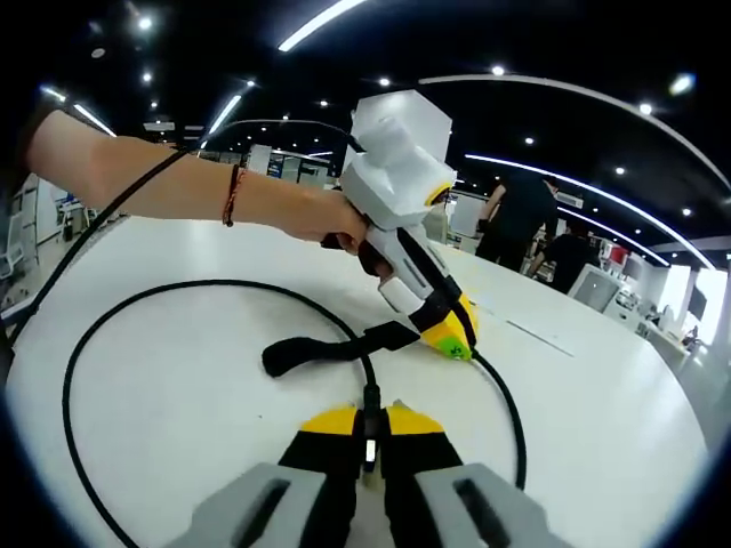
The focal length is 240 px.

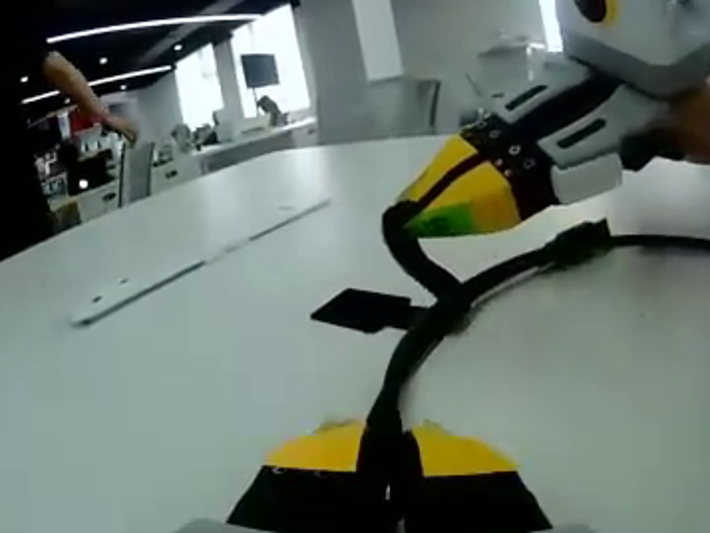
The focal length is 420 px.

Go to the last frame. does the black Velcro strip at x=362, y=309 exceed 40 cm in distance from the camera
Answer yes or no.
No.
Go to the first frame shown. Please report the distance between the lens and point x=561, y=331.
It's roughly 30 cm from the lens.
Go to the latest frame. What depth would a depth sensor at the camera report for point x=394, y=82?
About 182 cm.
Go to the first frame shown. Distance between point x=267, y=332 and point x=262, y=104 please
Estimated: 506 cm.
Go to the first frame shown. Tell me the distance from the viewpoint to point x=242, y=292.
23 cm, roughly.
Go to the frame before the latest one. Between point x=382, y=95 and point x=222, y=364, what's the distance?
I get 351 cm.
